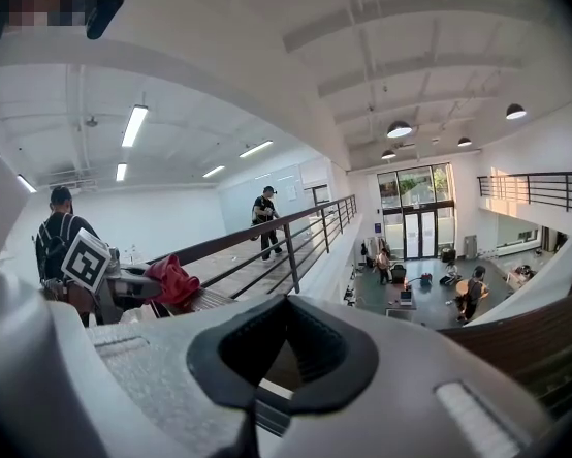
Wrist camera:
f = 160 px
**Distance of the cloth at <170, 279> from the lens in cm?**
24 cm

**Tell me how far into the scene the spot at pixel <400, 126> sits, measured from the camera. (in cm)**
215 cm

**Is the camera closer to the spot at pixel <269, 92> than to the spot at pixel <303, 82>? Yes or no?**
yes

**I'd like the distance from the camera to the spot at pixel <398, 188>. (in cm)**
589 cm

**Looking at this photo, would you say the spot at pixel <352, 186> is nearer to the camera than the spot at pixel <386, 112>? Yes or no?**
no

**Give the 3D distance separating the spot at pixel <398, 188> and the cloth at <170, 279>. (in cm)**
788 cm

**Depth reading at the spot at pixel <327, 77> in cm?**
238 cm

